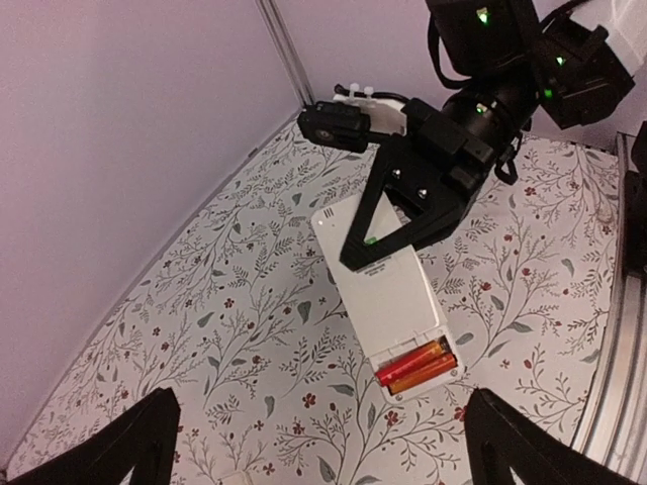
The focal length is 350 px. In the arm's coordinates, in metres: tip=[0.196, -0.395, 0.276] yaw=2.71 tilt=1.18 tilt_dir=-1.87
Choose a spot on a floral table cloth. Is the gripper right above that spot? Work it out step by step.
Floral table cloth: at (235, 322)
Where the gripper would land: (403, 463)
Offset right in the picture: about -0.216 m
Offset up in the picture: about 0.198 m
Picture right, in the arm's axes = (cos(yaw), sin(yaw)) = (cos(2.71), sin(2.71)) = (-0.908, 0.418)
Picture up, in the arm's axes = (-sin(yaw), cos(yaw)) = (-0.418, -0.908)
Move = offset right * picture right + offset up * picture up = -0.216 * (-0.908, 0.418) + 0.198 * (-0.418, -0.908) = (0.113, -0.270) m
Goal = tip + move = (0.196, -0.395) + (0.113, -0.270) = (0.309, -0.665) m
Distance to move = sqrt(0.113^2 + (-0.270)^2) = 0.293 m
Lined up (within 0.02 m)? 0.293 >= 0.02, so no
